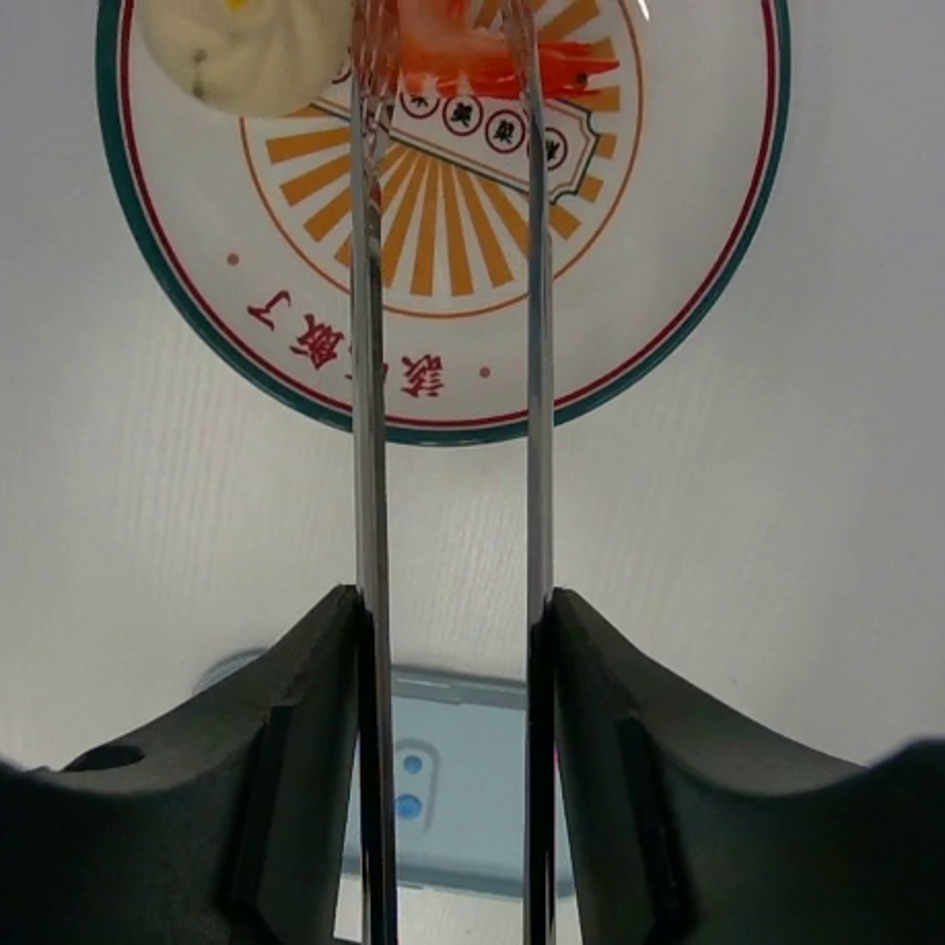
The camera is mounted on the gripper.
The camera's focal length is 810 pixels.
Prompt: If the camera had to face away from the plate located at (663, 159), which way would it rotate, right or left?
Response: Left

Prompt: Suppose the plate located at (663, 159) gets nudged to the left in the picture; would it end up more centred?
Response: Yes

